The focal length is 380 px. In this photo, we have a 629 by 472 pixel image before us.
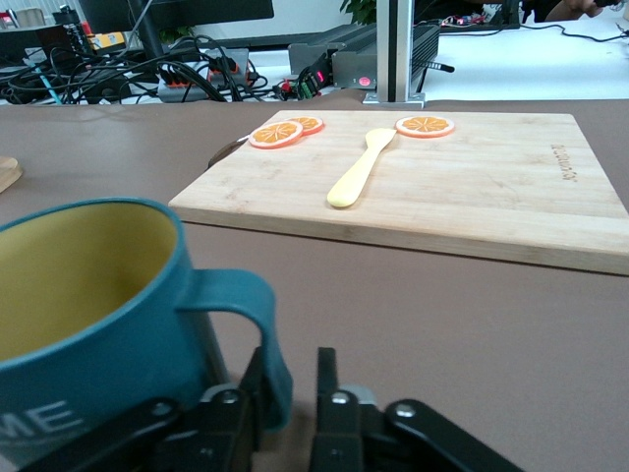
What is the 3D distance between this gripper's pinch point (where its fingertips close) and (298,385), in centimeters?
2.0

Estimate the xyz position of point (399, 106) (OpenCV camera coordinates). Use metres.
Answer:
(0.107, -0.173, 0.494)

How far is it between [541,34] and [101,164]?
3.091ft

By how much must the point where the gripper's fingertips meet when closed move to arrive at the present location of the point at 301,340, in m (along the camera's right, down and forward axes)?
(0.002, -0.008, 0.041)

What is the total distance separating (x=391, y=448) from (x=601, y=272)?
0.639ft

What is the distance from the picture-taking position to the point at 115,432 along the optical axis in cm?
9.9

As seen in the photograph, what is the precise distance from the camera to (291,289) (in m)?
0.238

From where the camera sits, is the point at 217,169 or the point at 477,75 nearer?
the point at 217,169

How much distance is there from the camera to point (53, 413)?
8.9 centimetres

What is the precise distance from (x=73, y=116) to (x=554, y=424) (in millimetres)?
756

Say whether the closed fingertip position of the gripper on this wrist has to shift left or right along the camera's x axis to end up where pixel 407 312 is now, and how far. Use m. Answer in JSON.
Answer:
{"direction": "right", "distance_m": 0.061}

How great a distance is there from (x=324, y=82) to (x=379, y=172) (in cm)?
36.4

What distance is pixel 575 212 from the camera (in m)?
0.249

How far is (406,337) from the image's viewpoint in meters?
0.200

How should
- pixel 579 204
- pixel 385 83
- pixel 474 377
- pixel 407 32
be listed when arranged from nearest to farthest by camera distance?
pixel 474 377 < pixel 579 204 < pixel 407 32 < pixel 385 83

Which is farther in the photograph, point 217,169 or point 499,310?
point 217,169

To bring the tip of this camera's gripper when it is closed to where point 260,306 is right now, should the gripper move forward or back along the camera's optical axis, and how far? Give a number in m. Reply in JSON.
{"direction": "back", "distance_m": 0.049}

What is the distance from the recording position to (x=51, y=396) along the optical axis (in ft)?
0.285

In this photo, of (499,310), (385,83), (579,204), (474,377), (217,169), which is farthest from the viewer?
(385,83)

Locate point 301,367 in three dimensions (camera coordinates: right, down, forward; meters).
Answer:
(-0.008, 0.064, 0.191)

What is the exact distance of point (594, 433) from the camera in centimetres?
15.3

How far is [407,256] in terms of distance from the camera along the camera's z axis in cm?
25.5

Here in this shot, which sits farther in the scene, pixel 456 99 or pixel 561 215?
pixel 456 99

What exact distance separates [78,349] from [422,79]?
2.166ft

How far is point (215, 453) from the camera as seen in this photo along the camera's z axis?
8.6 cm

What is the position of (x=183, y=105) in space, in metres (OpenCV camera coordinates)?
(-0.220, -0.220, 0.621)

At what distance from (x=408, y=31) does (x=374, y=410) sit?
0.451 metres
